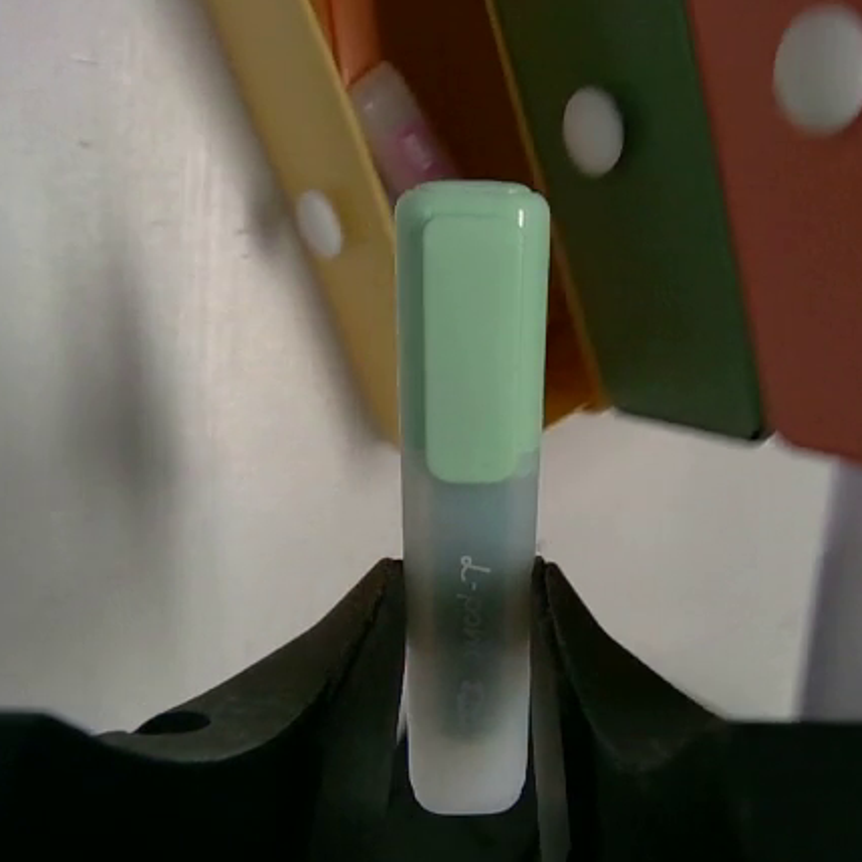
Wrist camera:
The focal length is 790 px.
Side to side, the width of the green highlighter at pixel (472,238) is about 0.021 meters.
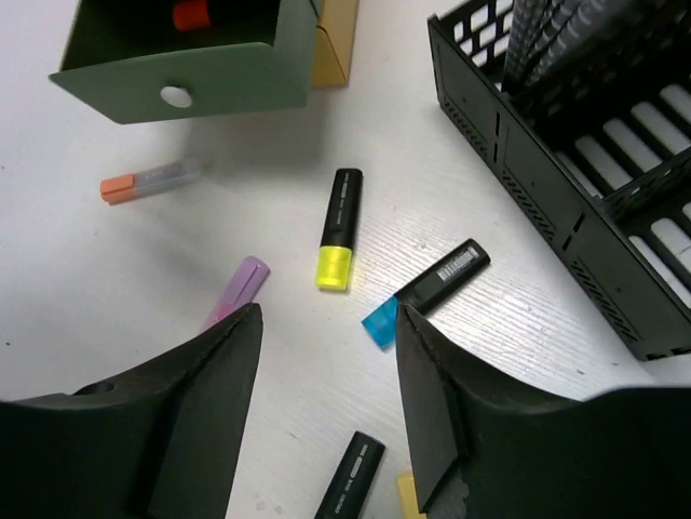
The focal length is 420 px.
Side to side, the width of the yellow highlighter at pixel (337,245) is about 0.026 meters.
